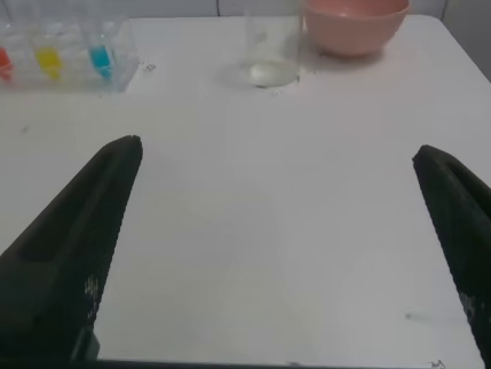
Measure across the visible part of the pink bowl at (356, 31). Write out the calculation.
True size ≈ 12.4 cm
Edge pixels: (306, 20), (402, 20)
Size in the image = 402 - 306 = 96 px
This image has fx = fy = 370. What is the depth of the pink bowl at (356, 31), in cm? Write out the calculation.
Distance = focal length × true size / size in the image = 370 × 12.4 / 96 = 47.8 cm
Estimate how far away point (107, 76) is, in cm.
49.5
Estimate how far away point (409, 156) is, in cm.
38.6
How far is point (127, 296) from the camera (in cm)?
28.6
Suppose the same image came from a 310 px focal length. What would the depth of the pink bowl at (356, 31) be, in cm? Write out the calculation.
Distance = focal length × true size / size in the image = 310 × 12.4 / 96 = 40.0 cm
